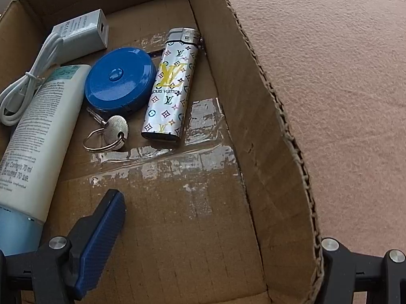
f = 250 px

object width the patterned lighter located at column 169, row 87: 2.3 cm
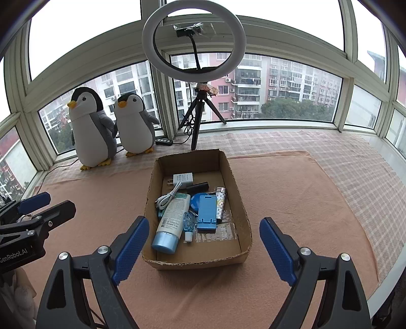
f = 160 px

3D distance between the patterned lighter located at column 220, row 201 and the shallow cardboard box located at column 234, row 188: 5.1 cm
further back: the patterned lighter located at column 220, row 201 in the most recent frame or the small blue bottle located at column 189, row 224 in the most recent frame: the patterned lighter
